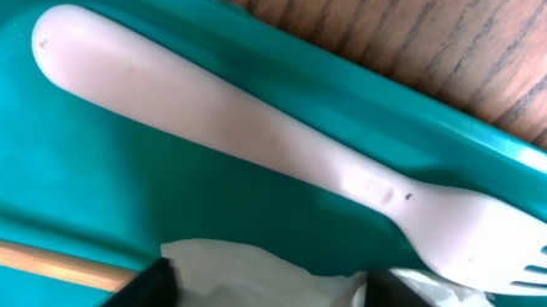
> As seen in the photo, which lies farther from the camera: the point at x=148, y=200 or the point at x=185, y=106?
the point at x=148, y=200
> Work out how far the point at x=127, y=122 is from the camera's viewpoint. A rough figure will do.
11 centimeters
> Estimate how far the point at x=427, y=144 lies from the point at x=148, y=200 in the physical scene. A rough figure will do.
8 centimeters
> Work out which of the point at x=77, y=229 and the point at x=98, y=79 is closer to the camera.
the point at x=98, y=79
